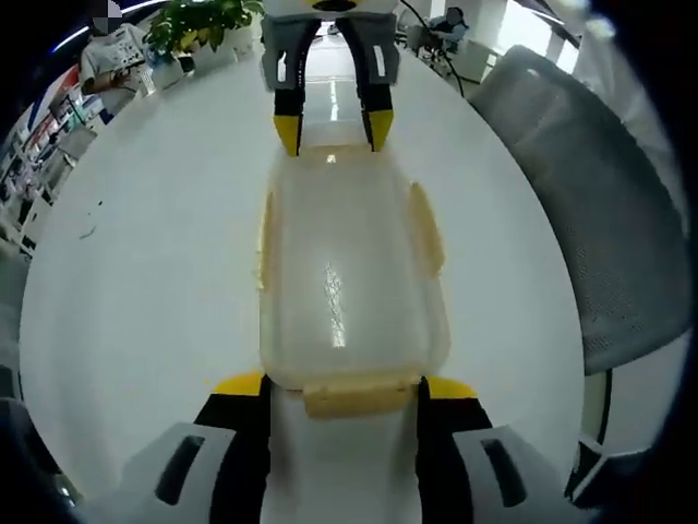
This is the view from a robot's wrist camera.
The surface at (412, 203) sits 16.8 cm from the camera.
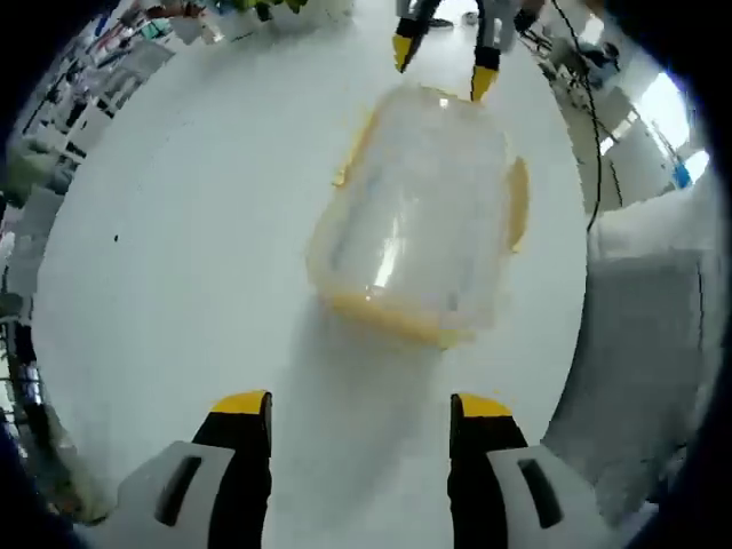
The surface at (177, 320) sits 18.6 cm from the camera.
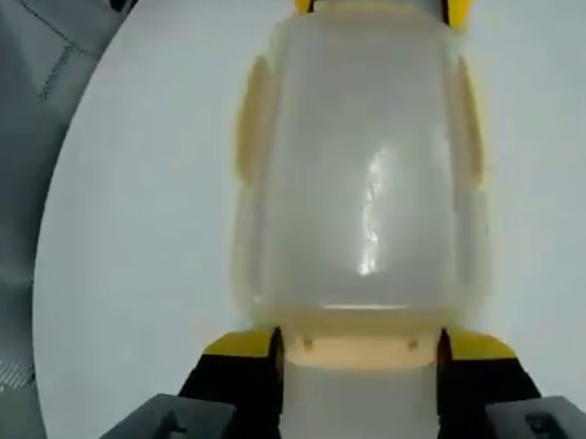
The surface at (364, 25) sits 15.3 cm from the camera.
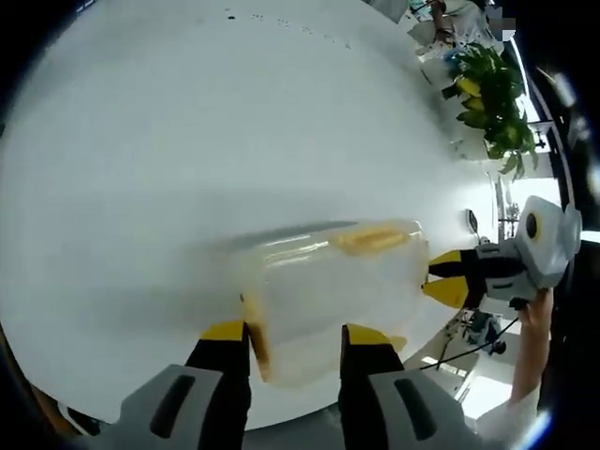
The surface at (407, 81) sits 29.9 cm from the camera.
